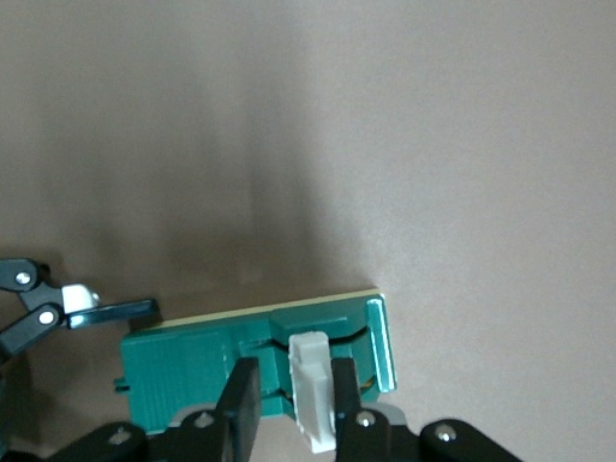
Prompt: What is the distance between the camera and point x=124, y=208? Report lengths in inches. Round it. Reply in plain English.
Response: I'd estimate 9 in.

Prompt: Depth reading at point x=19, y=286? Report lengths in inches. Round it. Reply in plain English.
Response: Depth: 8 in.

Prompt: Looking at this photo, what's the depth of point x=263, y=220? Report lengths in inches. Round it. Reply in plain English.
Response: The camera is 9 in from point x=263, y=220.

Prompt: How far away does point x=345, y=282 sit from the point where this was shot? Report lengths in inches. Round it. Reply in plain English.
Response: 9 in.

